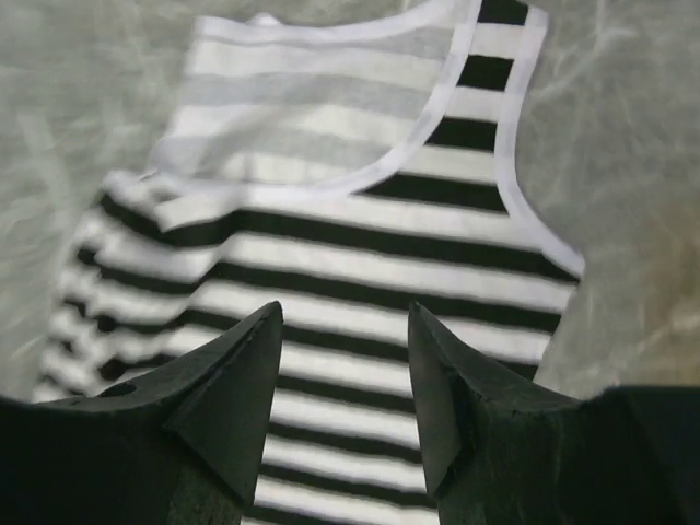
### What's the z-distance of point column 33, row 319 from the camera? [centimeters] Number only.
32.4

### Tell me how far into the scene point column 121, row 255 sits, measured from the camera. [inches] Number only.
12.1

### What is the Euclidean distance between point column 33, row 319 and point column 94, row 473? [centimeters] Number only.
34.8

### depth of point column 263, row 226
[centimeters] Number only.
29.3

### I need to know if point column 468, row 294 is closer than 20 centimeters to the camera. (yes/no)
No

